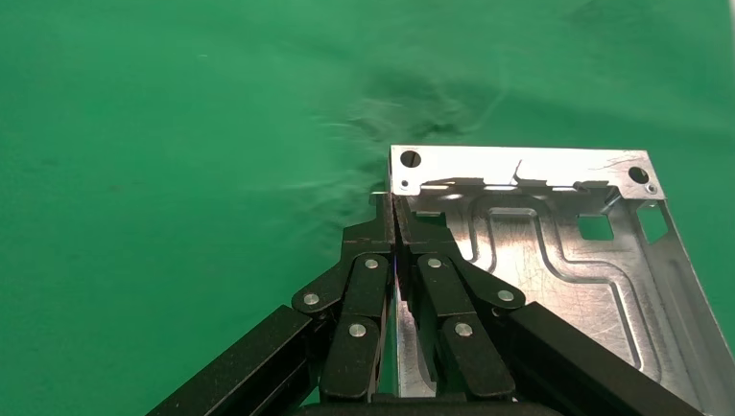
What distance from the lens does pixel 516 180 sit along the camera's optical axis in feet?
0.520

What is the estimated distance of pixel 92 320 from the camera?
0.483 ft

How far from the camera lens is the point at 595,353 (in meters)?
0.082

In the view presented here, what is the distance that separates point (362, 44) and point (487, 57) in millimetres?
67

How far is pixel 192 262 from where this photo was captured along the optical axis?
0.159 m

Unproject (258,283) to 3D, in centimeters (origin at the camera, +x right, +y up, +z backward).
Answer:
(-4.2, -2.9, -16.3)

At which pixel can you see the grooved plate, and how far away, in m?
(557, 268), 0.157 m

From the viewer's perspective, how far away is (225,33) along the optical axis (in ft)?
0.583

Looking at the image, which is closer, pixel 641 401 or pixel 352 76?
pixel 641 401

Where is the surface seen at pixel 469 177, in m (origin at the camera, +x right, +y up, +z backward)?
(0.039, 0.011, -0.158)

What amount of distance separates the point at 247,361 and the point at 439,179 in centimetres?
10.0

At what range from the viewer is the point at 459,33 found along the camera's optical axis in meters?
0.210

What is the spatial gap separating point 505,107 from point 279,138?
0.374 feet

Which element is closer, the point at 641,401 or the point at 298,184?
the point at 641,401

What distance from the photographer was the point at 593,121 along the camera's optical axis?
0.224 meters

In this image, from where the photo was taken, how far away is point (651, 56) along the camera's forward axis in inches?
9.57

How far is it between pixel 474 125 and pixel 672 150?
12.7cm

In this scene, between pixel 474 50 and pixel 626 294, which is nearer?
pixel 626 294
